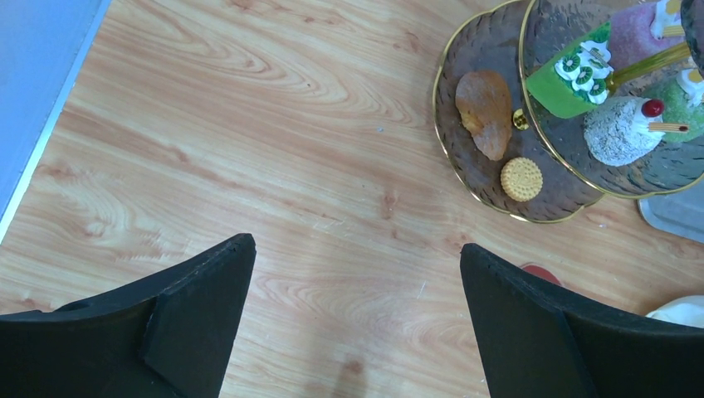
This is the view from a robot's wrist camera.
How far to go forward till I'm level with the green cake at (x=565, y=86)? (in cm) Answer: 15.1 cm more.
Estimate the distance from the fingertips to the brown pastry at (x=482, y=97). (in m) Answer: About 0.295 m from the brown pastry at (x=482, y=97).
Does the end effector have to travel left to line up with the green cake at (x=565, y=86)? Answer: Nope
